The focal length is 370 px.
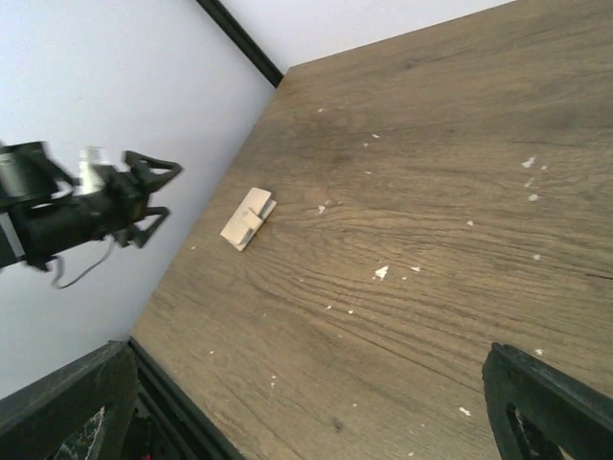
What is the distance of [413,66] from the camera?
601 millimetres

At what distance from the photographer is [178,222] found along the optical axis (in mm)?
848

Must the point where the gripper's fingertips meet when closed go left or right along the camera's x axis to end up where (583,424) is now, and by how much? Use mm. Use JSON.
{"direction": "right", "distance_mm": 44}

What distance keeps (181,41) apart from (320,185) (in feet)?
1.607

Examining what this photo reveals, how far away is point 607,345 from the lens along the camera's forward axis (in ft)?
0.905

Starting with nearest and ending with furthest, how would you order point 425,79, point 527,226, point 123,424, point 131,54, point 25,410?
point 25,410 → point 123,424 → point 527,226 → point 425,79 → point 131,54

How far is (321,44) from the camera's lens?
797 mm

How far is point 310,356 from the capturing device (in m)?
0.440

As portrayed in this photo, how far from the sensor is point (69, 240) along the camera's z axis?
0.429 metres

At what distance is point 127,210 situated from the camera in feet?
1.544

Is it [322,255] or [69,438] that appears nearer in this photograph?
[69,438]

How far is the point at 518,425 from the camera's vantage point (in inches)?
3.23

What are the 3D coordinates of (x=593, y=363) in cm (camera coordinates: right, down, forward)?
(21.5, 10.0, 27.6)

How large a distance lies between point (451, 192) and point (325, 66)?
0.493 metres

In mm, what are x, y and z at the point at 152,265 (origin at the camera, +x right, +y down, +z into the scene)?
(-335, 79, 823)

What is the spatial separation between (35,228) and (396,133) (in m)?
0.469

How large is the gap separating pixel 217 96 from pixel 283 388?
68.3cm

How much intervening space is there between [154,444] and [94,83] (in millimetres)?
636

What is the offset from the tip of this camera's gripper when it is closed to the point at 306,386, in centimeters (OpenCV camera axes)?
(0.0, 14.3, 32.7)

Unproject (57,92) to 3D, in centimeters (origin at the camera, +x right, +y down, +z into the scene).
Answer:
(-44.6, -24.8, 66.9)

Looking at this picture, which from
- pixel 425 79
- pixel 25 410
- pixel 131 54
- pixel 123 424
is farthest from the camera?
pixel 131 54

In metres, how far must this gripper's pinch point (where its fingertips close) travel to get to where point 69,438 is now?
0.054

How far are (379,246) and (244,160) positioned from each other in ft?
1.469

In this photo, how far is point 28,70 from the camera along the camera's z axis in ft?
2.091

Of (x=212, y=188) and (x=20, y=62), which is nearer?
(x=20, y=62)

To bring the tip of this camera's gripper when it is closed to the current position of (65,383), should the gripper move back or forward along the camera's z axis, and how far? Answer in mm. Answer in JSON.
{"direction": "back", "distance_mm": 25}

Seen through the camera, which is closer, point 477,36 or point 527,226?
point 527,226
